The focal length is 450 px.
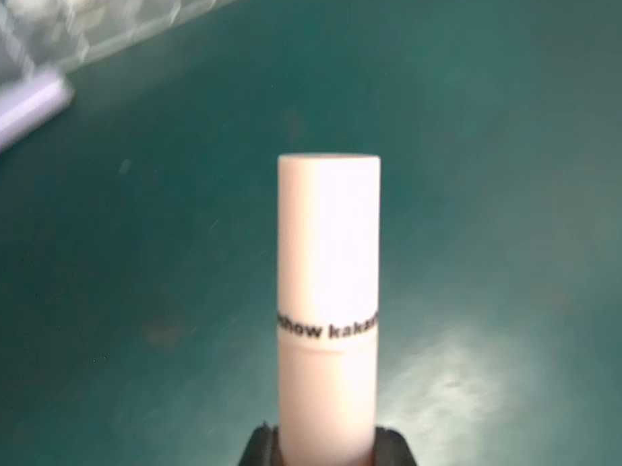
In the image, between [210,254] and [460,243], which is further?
[460,243]

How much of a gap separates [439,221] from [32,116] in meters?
0.20

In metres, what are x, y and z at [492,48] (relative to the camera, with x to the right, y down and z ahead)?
(0.115, -0.109, 0.274)

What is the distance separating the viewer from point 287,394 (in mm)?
80

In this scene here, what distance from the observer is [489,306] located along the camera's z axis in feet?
0.81

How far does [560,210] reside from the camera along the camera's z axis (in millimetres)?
269

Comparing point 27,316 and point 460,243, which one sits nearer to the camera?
point 27,316

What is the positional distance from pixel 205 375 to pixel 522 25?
273mm

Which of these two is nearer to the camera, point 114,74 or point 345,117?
point 114,74

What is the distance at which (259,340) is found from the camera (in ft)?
0.71

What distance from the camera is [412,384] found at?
0.23 metres

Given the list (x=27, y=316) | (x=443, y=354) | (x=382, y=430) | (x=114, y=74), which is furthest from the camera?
(x=443, y=354)

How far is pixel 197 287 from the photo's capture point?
212mm

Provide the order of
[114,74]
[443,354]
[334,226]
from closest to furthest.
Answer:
[334,226], [114,74], [443,354]

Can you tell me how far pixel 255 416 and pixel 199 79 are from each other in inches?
6.04

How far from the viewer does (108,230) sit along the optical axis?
20.6cm

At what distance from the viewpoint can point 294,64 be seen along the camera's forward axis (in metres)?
0.24

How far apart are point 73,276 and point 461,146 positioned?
209 millimetres

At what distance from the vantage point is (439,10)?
268mm

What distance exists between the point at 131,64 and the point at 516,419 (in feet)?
0.85

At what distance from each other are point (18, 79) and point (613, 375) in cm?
34.2

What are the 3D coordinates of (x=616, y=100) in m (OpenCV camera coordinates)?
(0.208, -0.085, 0.294)

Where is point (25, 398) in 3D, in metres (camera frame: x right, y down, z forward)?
(-0.114, 0.061, 0.191)
